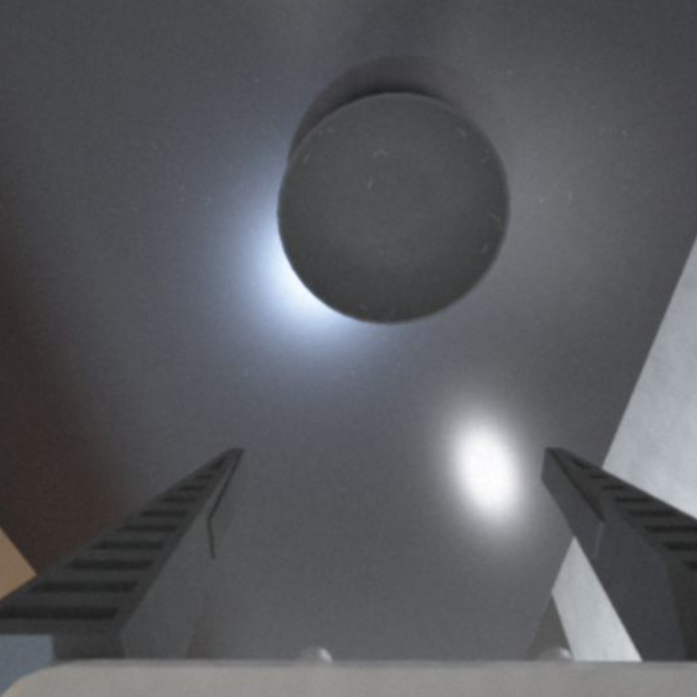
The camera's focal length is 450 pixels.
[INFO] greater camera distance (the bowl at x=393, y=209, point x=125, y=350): point x=125, y=350
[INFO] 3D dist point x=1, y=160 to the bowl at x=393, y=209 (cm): 30.2
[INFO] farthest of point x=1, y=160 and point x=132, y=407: point x=132, y=407
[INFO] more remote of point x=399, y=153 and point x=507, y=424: point x=507, y=424
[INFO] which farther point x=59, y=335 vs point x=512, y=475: point x=512, y=475
